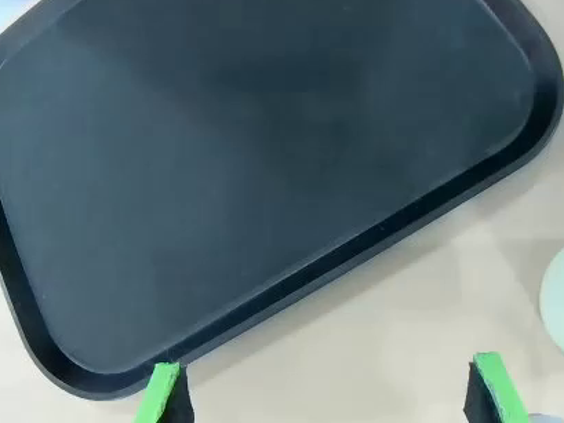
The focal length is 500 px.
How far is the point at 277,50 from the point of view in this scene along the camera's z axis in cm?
27.7

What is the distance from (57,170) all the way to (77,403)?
143 mm

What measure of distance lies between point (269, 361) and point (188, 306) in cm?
5.2

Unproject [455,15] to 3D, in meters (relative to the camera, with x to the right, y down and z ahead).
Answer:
(0.098, -0.114, 0.261)

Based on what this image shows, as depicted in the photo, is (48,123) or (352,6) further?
(48,123)

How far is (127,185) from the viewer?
0.921ft

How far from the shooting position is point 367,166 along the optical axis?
0.26 m

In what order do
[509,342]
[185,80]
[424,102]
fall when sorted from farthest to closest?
[185,80] > [424,102] > [509,342]

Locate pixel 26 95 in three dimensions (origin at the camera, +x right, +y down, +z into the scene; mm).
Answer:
(-177, -80, 308)

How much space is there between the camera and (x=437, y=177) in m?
0.25

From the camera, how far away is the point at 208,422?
0.826ft

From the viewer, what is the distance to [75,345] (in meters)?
0.27

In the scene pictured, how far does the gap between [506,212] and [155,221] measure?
19.0 cm

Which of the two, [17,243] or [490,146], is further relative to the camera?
[17,243]

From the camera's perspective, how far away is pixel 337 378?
0.24m

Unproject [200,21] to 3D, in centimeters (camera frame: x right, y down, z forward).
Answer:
(-5.1, -11.7, 29.0)

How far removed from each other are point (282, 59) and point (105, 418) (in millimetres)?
231

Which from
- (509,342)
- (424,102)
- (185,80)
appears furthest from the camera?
(185,80)

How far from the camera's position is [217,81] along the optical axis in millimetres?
281

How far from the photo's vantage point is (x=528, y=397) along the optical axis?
221 mm

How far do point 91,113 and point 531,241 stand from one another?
26.6 cm
